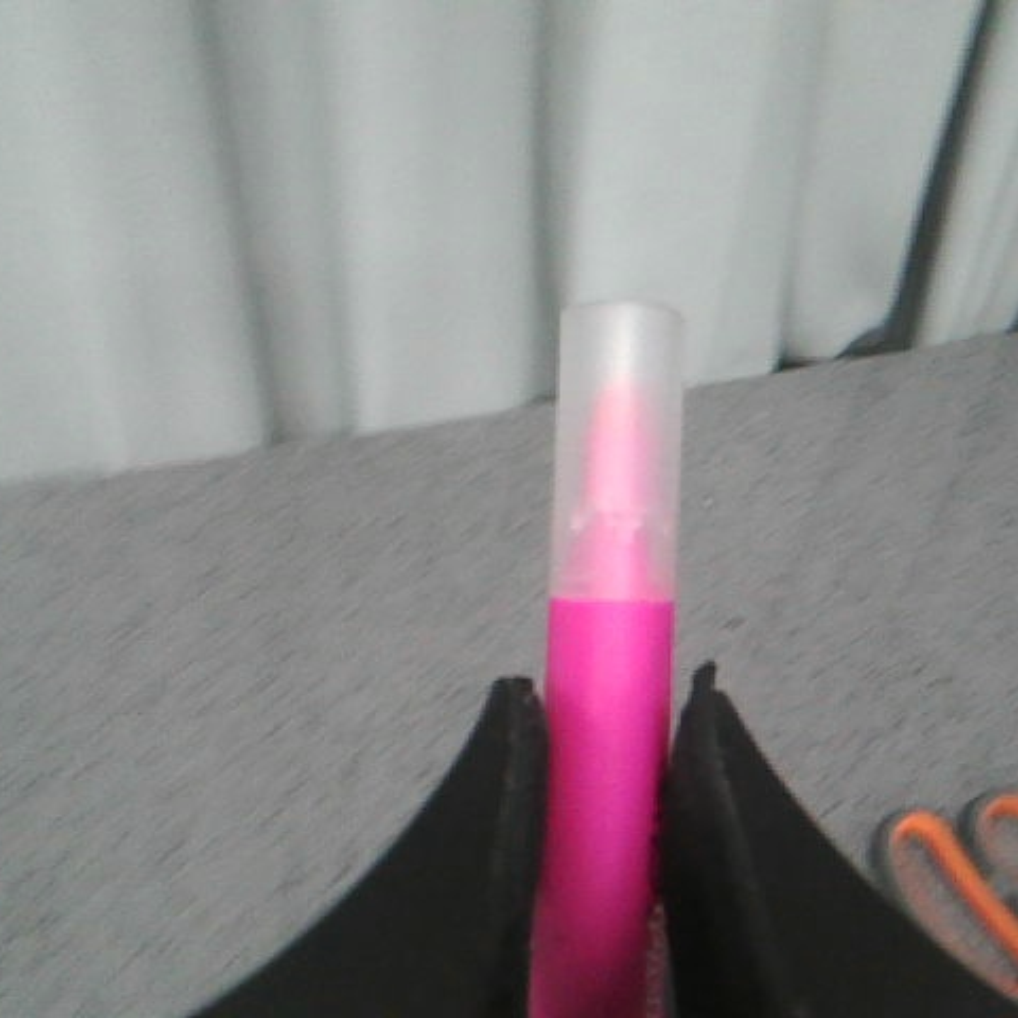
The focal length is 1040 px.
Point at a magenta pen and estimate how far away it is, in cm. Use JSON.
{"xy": [609, 703], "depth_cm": 10.7}
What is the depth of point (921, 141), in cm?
57.3
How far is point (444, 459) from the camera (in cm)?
51.5
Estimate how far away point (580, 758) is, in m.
0.106
